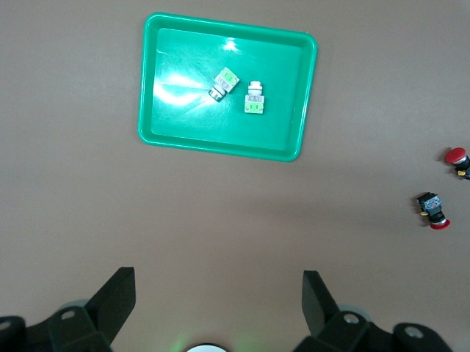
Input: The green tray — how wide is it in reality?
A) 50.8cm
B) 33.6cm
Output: B) 33.6cm
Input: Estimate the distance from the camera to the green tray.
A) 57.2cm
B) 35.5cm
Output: A) 57.2cm
